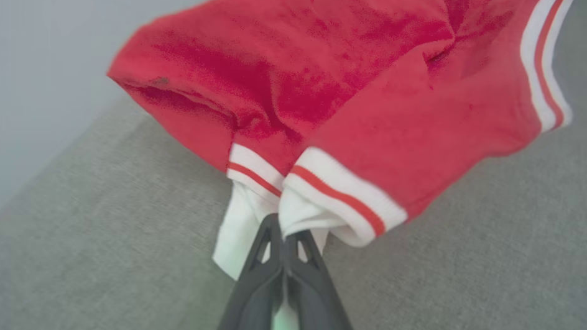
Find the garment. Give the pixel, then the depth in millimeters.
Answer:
(326, 69), 160 millimeters

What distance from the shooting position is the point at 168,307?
0.489ft

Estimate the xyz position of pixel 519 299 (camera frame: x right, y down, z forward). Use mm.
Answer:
(107, 64, 143)

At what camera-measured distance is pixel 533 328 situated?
13.6cm

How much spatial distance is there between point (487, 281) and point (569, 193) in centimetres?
8.1

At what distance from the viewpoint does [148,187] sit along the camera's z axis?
195 millimetres

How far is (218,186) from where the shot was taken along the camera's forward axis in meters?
0.187

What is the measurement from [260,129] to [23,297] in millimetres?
167

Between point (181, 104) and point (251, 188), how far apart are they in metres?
0.060

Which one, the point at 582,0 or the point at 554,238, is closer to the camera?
the point at 554,238

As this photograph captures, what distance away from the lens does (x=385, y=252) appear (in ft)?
0.510

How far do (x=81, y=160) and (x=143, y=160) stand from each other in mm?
57

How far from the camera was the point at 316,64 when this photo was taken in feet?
0.521

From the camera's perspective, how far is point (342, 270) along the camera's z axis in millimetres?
152

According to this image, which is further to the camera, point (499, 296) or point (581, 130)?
point (581, 130)

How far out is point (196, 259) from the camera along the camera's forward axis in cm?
16.1

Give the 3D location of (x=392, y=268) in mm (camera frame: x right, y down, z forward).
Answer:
(49, 51, 151)

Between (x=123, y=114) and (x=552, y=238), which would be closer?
(x=552, y=238)
